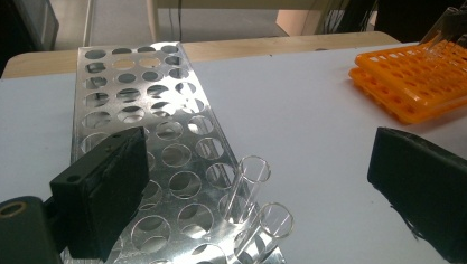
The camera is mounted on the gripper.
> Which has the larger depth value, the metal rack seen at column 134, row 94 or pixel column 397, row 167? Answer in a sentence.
Comparing the metal rack seen at column 134, row 94 with pixel column 397, row 167, the object at greater depth is the metal rack seen at column 134, row 94.
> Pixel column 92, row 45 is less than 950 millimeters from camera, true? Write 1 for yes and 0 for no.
0
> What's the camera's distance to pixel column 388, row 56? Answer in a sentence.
As far as I can tell, pixel column 388, row 56 is 374 millimeters from the camera.
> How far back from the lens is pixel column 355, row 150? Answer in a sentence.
The estimated depth of pixel column 355, row 150 from the camera is 291 millimeters.
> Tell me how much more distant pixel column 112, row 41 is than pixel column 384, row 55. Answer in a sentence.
The distance from the camera to pixel column 112, row 41 exceeds that to pixel column 384, row 55 by 1334 millimeters.
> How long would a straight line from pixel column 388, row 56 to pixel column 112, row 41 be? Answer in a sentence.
Pixel column 388, row 56 and pixel column 112, row 41 sit about 1805 millimeters from each other.
